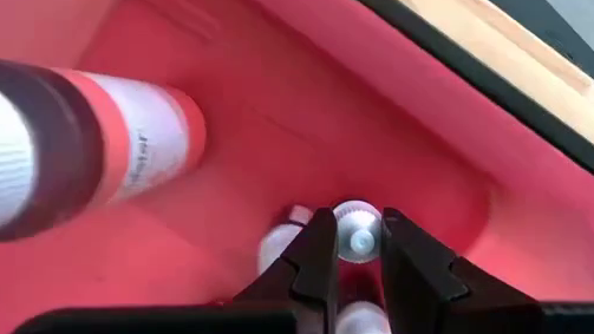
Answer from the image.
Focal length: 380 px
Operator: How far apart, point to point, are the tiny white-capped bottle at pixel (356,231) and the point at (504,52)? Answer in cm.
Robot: 8.2 centimetres
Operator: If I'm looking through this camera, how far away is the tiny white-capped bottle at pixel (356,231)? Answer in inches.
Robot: 4.1 inches
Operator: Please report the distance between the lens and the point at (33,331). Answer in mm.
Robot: 37 millimetres
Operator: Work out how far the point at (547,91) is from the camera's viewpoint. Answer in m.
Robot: 0.127 metres
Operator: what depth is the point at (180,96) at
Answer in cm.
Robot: 13.7 centimetres
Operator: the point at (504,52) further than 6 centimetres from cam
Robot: Yes
